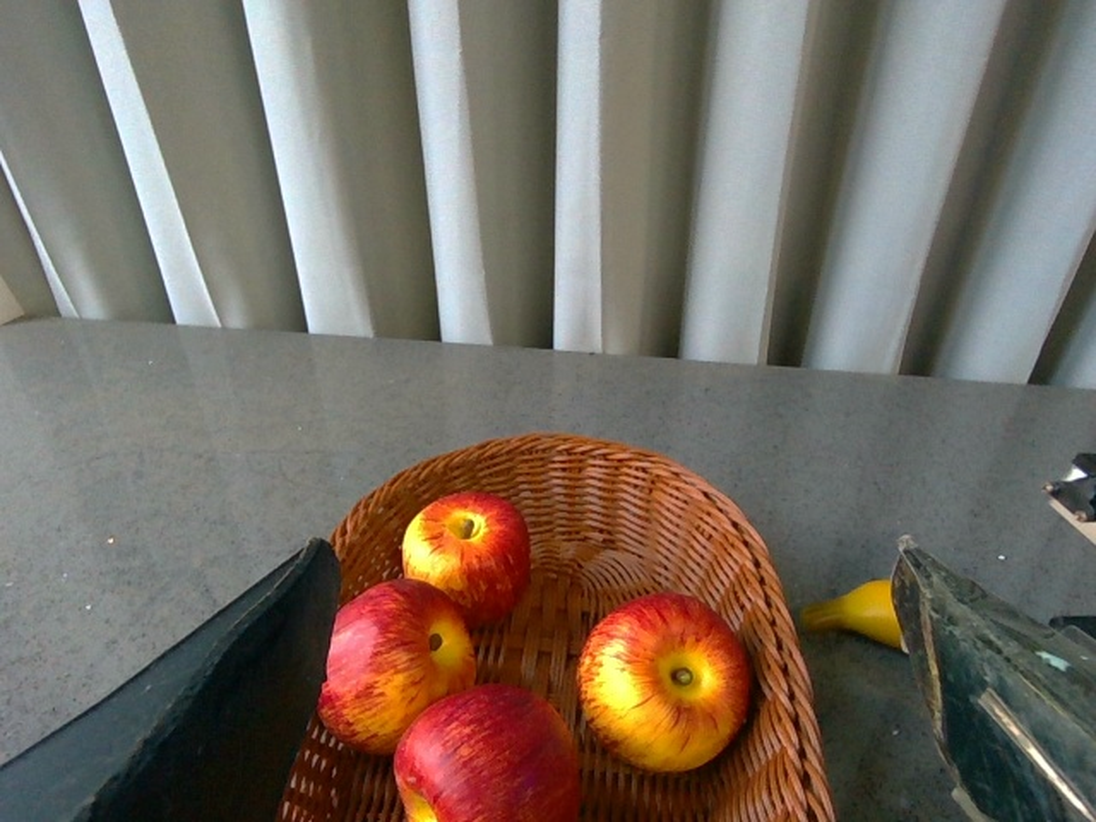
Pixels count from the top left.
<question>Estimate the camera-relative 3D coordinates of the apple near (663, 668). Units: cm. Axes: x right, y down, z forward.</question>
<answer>[4.9, 10.4, 28.5]</answer>
